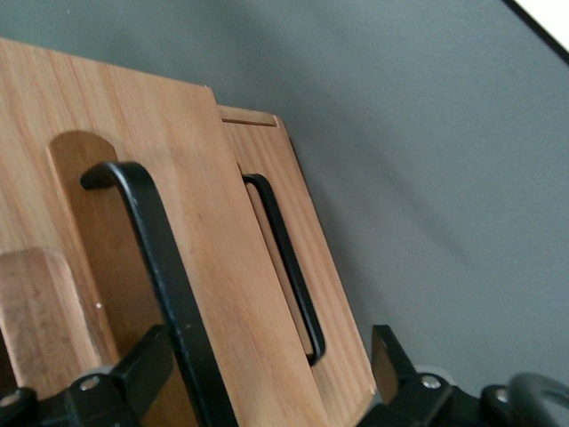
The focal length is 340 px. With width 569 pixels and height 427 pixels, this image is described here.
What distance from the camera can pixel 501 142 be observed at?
29.2 cm

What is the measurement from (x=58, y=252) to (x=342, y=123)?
29.1cm

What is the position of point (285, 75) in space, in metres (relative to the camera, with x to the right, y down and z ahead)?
(-0.003, -0.158, 0.389)

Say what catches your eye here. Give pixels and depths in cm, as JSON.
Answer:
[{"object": "handle", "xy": [151, 258], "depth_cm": 13.1}]

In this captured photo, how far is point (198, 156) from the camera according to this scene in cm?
22.0

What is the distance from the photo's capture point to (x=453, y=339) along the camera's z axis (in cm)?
33.7

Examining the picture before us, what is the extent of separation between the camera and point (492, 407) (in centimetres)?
8.7

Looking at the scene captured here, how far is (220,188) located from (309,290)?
15.6 centimetres

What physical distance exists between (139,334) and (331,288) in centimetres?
24.7

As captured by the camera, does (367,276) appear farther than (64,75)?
Yes

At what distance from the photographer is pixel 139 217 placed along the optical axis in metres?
0.13

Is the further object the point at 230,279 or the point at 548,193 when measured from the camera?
the point at 548,193

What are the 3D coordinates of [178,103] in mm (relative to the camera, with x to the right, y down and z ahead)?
(-71, -71, 219)

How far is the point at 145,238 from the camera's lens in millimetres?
132

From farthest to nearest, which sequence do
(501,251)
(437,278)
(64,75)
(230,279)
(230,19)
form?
(230,19) > (437,278) > (501,251) > (230,279) > (64,75)

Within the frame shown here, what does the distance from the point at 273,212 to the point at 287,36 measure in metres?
0.22

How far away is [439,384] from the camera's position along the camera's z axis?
0.305 ft

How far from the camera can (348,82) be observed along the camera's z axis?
353 mm
